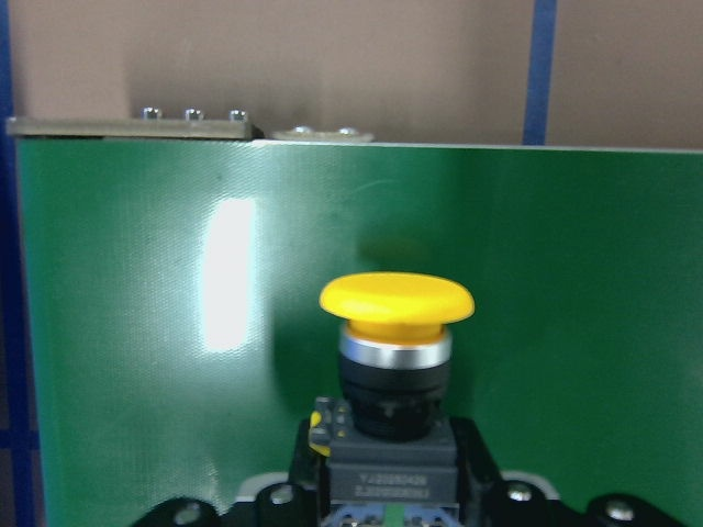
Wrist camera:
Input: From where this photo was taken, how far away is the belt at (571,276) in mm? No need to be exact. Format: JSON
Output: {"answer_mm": 172}
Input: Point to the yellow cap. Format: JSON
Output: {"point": [395, 302]}
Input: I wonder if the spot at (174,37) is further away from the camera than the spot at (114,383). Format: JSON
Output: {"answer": true}
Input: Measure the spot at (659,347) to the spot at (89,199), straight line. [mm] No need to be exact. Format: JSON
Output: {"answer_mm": 199}
